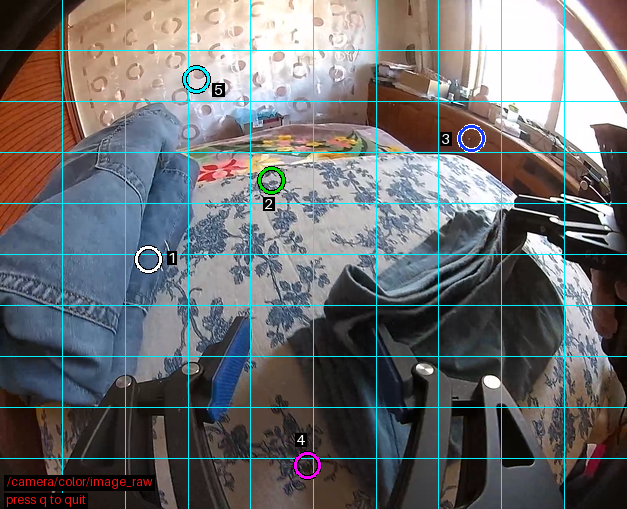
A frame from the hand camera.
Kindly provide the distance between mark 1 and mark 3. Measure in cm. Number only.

158.0

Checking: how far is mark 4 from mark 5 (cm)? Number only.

196.1

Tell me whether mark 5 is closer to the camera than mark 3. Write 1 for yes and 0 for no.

0

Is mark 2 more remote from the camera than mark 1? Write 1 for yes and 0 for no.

1

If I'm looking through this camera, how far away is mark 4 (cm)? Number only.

9.6

